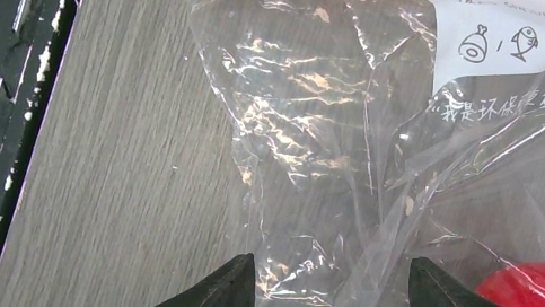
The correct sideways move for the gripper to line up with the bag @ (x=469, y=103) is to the right.
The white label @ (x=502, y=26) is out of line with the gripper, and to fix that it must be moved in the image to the left.
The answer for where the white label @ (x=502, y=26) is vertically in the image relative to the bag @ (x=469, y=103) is up.
